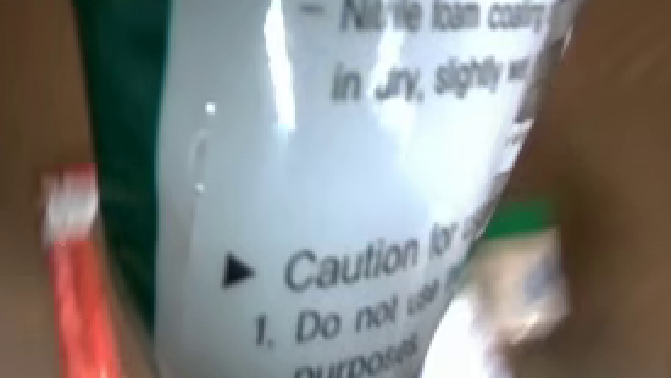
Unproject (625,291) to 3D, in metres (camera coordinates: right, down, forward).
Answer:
(0.225, 0.079, 0.635)

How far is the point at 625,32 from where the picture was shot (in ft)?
2.190

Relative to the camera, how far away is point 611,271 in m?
0.628

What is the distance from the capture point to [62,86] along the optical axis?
0.404 m

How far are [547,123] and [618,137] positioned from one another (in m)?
0.083

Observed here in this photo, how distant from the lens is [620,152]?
0.649 meters

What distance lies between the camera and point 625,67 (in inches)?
26.09

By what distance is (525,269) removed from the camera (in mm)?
496

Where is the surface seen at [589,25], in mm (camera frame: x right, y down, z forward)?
(204, -132, 642)

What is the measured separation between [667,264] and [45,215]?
0.502m

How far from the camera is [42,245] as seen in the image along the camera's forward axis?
1.283 feet

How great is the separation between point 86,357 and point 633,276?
43.7cm

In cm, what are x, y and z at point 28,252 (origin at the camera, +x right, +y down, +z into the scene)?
(-15.3, 3.1, 38.8)

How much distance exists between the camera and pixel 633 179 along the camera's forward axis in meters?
0.654

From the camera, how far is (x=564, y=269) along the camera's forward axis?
0.600m
